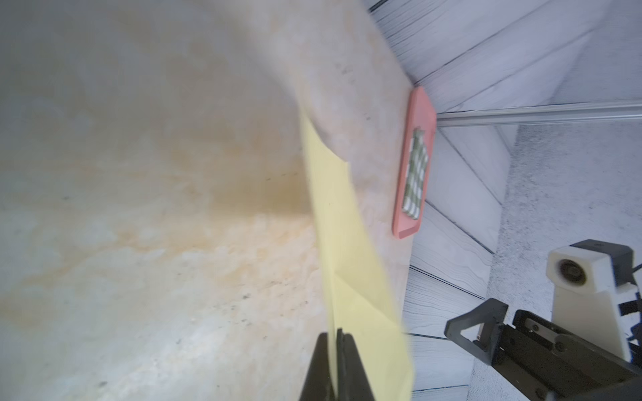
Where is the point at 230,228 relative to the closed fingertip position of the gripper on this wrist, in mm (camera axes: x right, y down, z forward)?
(-72, -38, 71)

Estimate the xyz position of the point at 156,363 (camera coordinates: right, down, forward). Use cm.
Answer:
(-10.6, 8.7, 13.8)

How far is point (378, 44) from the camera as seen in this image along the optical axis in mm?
311

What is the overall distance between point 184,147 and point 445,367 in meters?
0.865

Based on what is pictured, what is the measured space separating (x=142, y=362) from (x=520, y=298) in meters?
0.781

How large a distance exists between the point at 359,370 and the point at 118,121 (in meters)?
0.145

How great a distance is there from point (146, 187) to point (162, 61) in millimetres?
63

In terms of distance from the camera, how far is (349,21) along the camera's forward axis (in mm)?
248

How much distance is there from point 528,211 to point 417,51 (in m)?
0.484

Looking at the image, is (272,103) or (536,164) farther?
(536,164)

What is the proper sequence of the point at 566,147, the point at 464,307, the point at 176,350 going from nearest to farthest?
the point at 176,350, the point at 566,147, the point at 464,307

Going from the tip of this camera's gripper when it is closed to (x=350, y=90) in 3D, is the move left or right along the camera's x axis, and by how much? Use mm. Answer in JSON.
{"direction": "right", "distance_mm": 27}

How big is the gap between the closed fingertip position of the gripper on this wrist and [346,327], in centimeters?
14.6

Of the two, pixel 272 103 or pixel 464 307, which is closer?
pixel 272 103

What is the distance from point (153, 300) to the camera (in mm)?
131

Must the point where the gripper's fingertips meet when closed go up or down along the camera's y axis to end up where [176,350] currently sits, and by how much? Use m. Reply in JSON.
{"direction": "down", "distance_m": 0.035}

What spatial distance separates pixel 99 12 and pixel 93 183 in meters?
0.069

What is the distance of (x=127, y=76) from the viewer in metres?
0.107

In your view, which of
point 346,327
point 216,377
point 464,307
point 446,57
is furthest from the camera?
point 464,307

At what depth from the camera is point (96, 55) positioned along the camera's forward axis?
9.8 centimetres

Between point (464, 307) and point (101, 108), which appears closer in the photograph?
point (101, 108)

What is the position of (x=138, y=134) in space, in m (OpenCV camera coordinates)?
(-0.096, -0.037, 0.114)

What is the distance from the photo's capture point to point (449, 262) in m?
0.676

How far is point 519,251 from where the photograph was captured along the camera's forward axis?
1.933 feet

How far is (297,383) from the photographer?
275 millimetres

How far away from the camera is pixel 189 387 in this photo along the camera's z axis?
0.518 feet

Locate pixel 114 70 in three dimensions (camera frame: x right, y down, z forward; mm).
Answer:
(-98, -61, 103)
